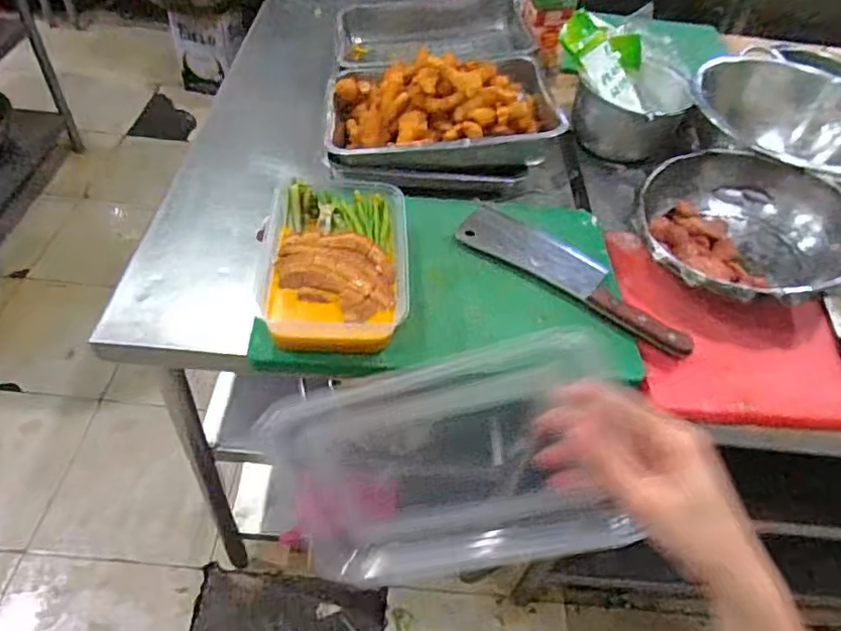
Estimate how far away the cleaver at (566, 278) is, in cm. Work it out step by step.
Edge pixels: (464, 219), (693, 343)
Real size ≈ 32.7 cm
Size in pixels = √((693 - 464)² + (343 - 219)²) = 260 px
Focal length ≈ 590 px
Depth = focal length · real size / size in pixels = 590 · 32.7 / 260 = 74.2 cm
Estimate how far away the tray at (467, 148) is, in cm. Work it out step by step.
Edge pixels: (323, 135), (567, 119)
Real size ≈ 37.1 cm
Size in pixels = √((567 - 323)² + (135 - 119)²) = 245 px
Depth = focal length · real size / size in pixels = 590 · 37.1 / 245 = 89.3 cm
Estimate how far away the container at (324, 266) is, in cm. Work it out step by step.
Edge pixels: (333, 181), (332, 351)
Real size ≈ 19.9 cm
Size in pixels = √((333 - 332)² + (351 - 181)²) = 170 px
Depth = focal length · real size / size in pixels = 590 · 19.9 / 170 = 69.1 cm
